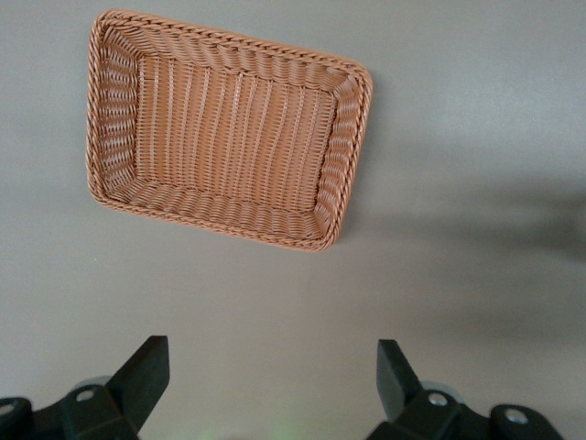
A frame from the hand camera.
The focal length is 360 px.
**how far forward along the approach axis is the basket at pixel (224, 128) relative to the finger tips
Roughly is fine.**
35 centimeters

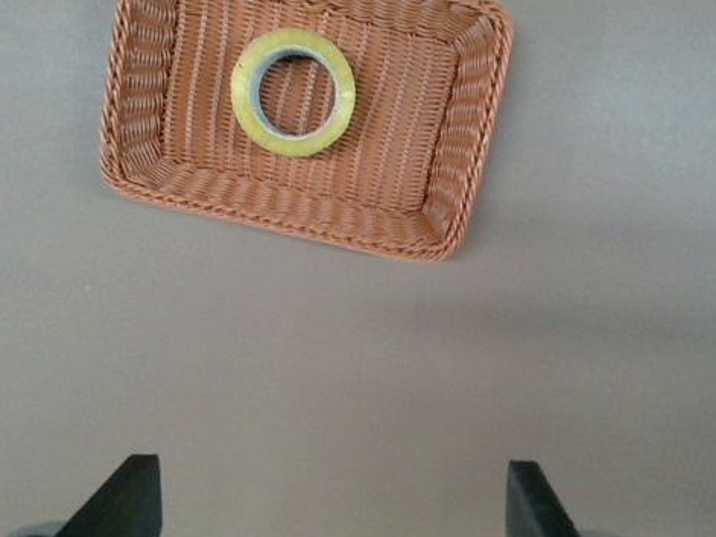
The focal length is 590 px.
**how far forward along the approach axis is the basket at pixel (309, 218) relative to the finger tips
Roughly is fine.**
42 centimeters

